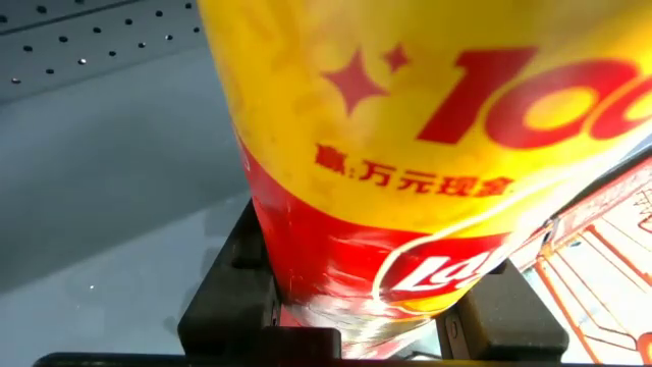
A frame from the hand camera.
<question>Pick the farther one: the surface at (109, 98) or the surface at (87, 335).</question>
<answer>the surface at (109, 98)</answer>
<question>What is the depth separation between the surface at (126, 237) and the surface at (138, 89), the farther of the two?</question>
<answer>4.4 cm</answer>
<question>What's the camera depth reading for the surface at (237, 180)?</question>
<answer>24.7 cm</answer>
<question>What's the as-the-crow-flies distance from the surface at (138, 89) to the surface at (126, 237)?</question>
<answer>12.0 cm</answer>
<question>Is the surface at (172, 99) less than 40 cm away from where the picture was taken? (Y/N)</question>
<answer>Y</answer>
